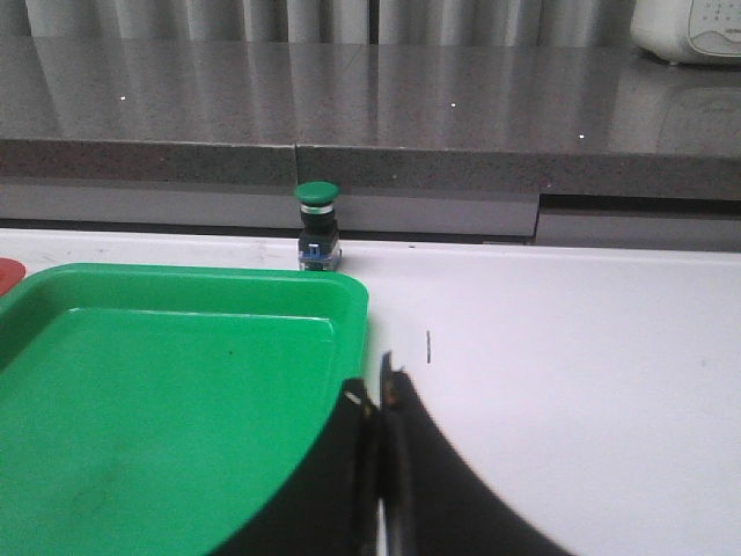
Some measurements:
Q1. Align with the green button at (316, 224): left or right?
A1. Should be left.

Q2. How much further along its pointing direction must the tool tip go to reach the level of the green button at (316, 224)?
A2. 36.2 cm or so.

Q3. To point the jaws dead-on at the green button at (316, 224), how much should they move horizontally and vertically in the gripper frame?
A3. The gripper should go 4.8 cm left and 6.5 cm down.

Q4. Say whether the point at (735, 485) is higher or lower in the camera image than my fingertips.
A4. In the camera image, the point at (735, 485) appears lower than the fingertips.

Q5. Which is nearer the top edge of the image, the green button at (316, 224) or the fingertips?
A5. The green button at (316, 224) is nearer the top of the image than the fingertips.

